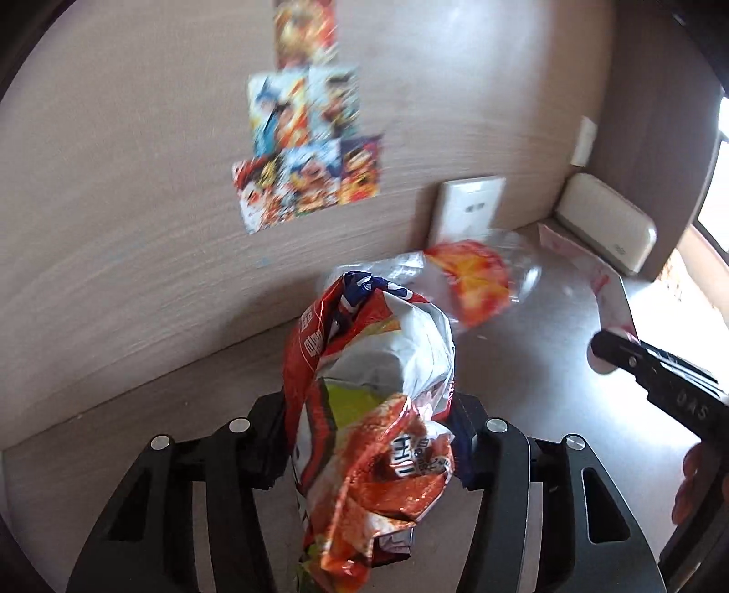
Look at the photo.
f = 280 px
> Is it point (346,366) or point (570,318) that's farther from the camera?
Point (570,318).
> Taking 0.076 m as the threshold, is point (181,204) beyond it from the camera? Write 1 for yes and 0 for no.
1
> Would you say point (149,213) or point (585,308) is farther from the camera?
Point (585,308).
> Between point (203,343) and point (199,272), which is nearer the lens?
Point (199,272).
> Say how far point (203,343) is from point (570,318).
0.313 m.
